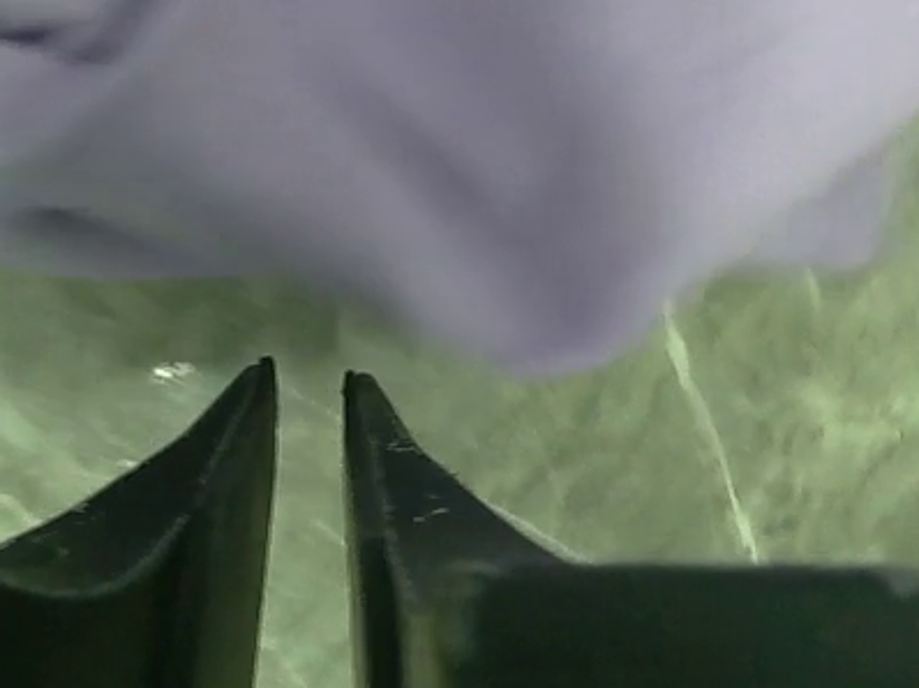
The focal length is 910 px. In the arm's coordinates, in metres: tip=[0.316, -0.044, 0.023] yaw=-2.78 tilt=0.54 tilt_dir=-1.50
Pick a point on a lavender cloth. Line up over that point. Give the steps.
Lavender cloth: pixel (495, 33)
Where the gripper would land: (298, 348)
Offset right in the image ≈ 0.033 m
Offset up in the image ≈ 0.056 m
Image right, in the arm's axes = (cos(yaw), sin(yaw)) = (cos(-2.78), sin(-2.78)) = (-0.935, -0.354)
Image up, in the arm's axes = (-sin(yaw), cos(yaw)) = (0.354, -0.935)
Move = offset right × image right + offset up × image up = 0.033 × (-0.935, -0.354) + 0.056 × (0.354, -0.935) = (-0.011, -0.064) m
Target = tip + move = (0.316, -0.044) + (-0.011, -0.064) = (0.305, -0.108) m
Length of the move = √((-0.011)² + (-0.064)²) = 0.065 m
Lined up before moving (within 0.02 m)? 0.065 ≥ 0.02, so no
